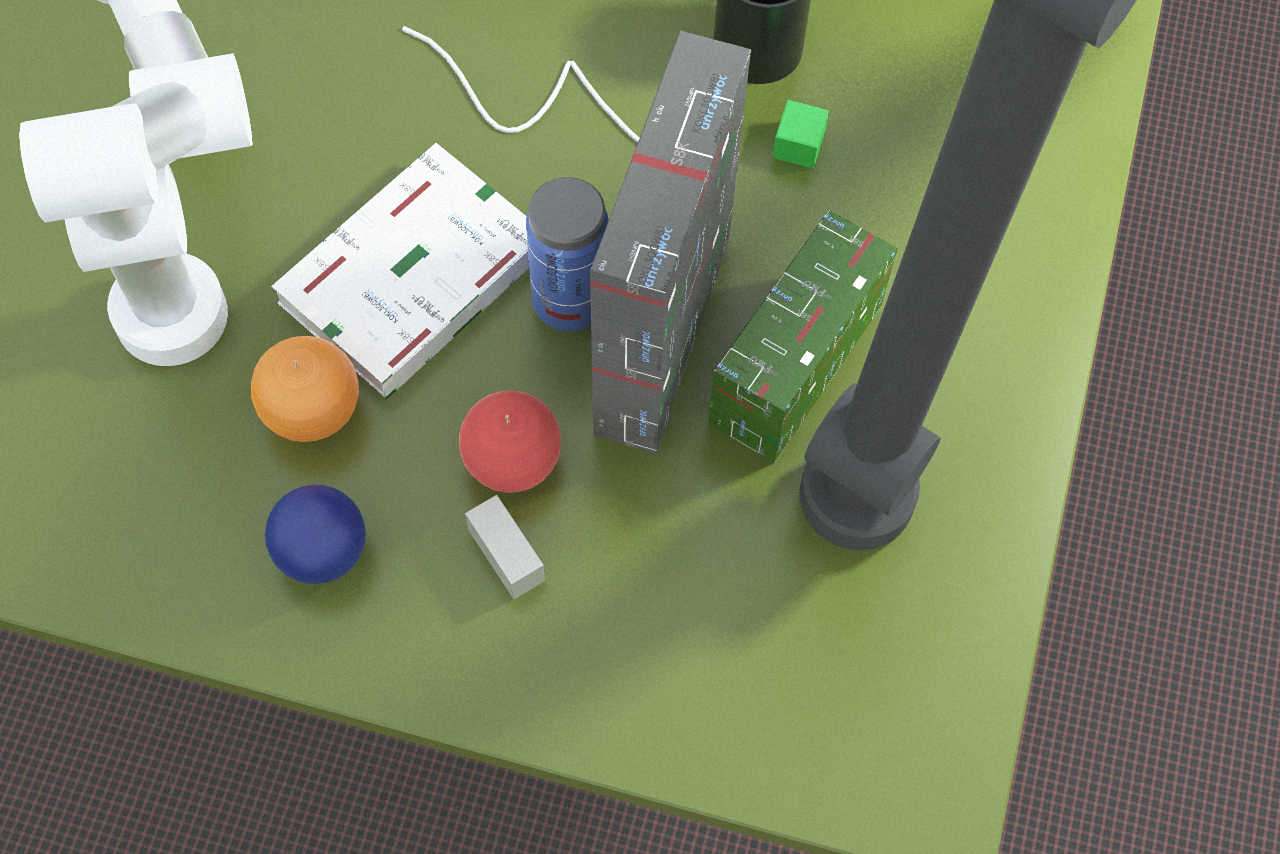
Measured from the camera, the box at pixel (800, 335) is 138 cm away.
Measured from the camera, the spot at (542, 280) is 142 cm away.
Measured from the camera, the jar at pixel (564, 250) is 136 cm away.
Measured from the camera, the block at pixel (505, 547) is 137 cm away.
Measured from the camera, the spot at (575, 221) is 136 cm away.
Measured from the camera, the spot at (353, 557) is 136 cm away.
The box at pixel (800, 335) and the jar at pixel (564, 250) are 19 cm apart.
